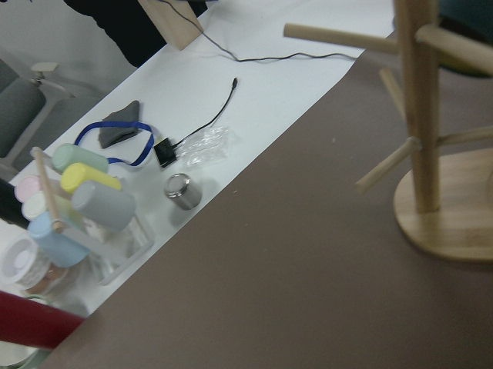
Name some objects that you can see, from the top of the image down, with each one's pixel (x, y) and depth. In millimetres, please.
gray cloth: [108, 136]; 920 mm
clear plastic packaging: [210, 144]; 759 mm
black power adapter: [164, 151]; 787 mm

